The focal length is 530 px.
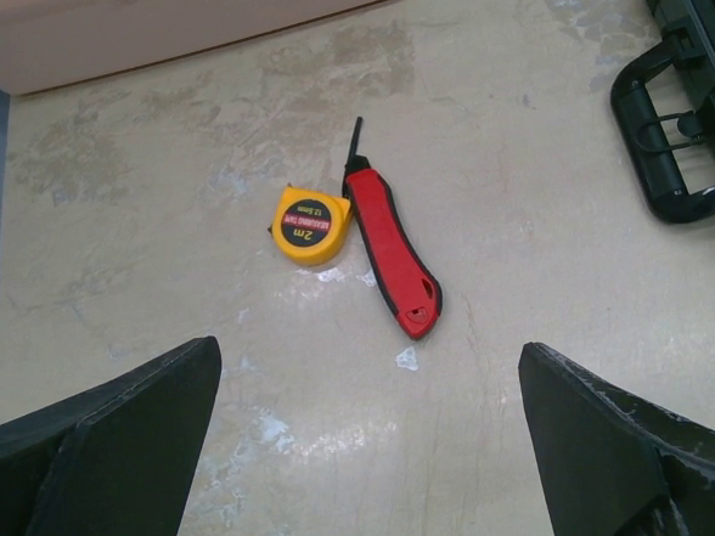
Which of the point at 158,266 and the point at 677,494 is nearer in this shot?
the point at 677,494

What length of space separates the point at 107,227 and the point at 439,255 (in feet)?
0.949

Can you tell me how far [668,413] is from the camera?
0.088 meters

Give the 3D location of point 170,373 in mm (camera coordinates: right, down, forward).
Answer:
(-41, 23, 119)

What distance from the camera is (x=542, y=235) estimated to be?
0.391m

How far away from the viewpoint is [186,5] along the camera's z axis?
0.443 m

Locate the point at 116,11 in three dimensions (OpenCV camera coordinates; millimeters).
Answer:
(-196, -210, 438)

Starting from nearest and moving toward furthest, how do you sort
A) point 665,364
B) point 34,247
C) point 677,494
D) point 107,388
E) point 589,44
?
point 677,494, point 107,388, point 665,364, point 589,44, point 34,247

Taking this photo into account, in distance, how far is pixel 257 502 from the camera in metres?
0.375

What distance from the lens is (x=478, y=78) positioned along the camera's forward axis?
0.443 metres

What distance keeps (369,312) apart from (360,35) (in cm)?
26.0

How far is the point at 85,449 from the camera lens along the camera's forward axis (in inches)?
3.42

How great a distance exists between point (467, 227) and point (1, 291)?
40.1cm

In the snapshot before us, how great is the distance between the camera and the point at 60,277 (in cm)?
46.4

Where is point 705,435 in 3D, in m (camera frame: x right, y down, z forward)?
(0.055, 0.026, 0.078)

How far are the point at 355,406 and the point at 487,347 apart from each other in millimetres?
104

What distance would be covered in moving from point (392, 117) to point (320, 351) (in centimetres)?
20.6

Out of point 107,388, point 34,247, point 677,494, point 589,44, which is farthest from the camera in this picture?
point 34,247

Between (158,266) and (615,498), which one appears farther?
(158,266)

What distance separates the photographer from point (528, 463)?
346 mm

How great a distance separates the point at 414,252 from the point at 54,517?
1.074ft

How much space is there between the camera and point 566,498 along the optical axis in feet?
0.350

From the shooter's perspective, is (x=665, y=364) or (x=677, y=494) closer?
(x=677, y=494)
